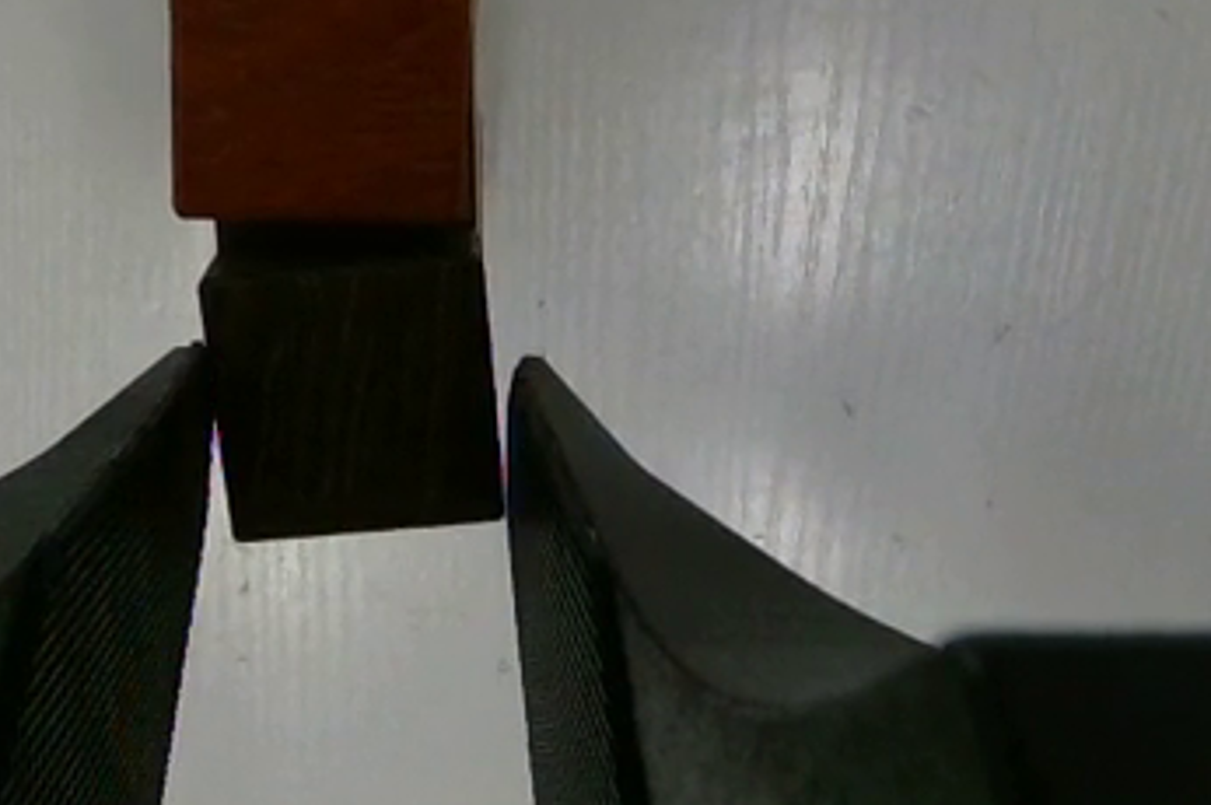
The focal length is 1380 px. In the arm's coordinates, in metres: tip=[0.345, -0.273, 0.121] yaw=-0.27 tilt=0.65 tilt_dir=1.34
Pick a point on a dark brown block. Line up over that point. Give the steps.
Dark brown block: pixel (348, 330)
Spot straight below the gripper: (353, 377)
Gap right in the picture ~ 0.000 m
Gap up in the picture ~ 0.007 m
Picture right, in the arm's axes = (cos(yaw), sin(yaw)) = (cos(-0.27), sin(-0.27)) = (0.964, -0.267)
Picture up, in the arm's axes = (-sin(yaw), cos(yaw)) = (0.267, 0.964)
Move = gap right * picture right + gap up * picture up = 0.000 * (0.964, -0.267) + 0.007 * (0.267, 0.964) = (0.002, 0.007) m
New position = tip + move = (0.345, -0.273) + (0.002, 0.007) = (0.347, -0.266) m
Distance to move = sqrt(0.002**2 + 0.007**2) = 0.007 m
Lined up to begin with (within 0.02 m)? 0.007 < 0.02, so yes
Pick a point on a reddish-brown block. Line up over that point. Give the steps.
Reddish-brown block: pixel (323, 29)
Spot straight below the gripper: (353, 377)
Gap right in the picture ~ -0.002 m
Gap up in the picture ~ 0.038 m
Picture right, in the arm's axes = (cos(yaw), sin(yaw)) = (cos(-0.27), sin(-0.27)) = (0.964, -0.267)
Picture up, in the arm's axes = (-sin(yaw), cos(yaw)) = (0.267, 0.964)
Move = gap right * picture right + gap up * picture up = -0.002 * (0.964, -0.267) + 0.038 * (0.267, 0.964) = (0.008, 0.037) m
New position = tip + move = (0.345, -0.273) + (0.008, 0.037) = (0.353, -0.236) m
Distance to move = sqrt(0.008**2 + 0.037**2) = 0.038 m
Lined up to begin with (within 0.02 m)? 0.038 >= 0.02, so no
